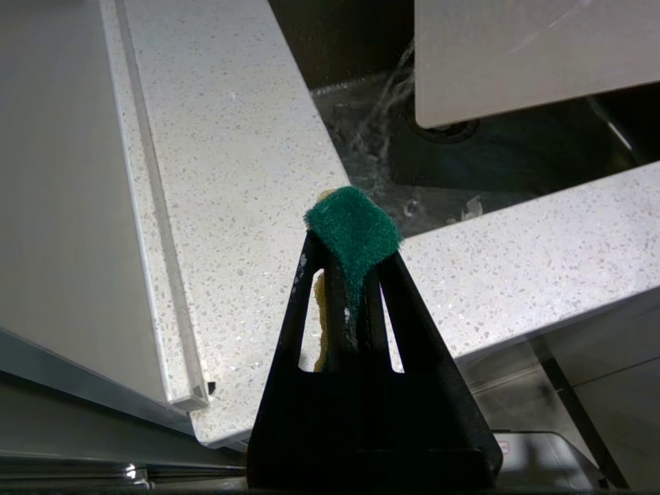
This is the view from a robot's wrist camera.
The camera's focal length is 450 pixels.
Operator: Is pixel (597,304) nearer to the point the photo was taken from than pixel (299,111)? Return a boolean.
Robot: True
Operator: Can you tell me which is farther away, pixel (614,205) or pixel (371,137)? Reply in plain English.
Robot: It would be pixel (371,137).
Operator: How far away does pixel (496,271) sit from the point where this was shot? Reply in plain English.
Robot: Roughly 13.4 inches from the viewpoint.
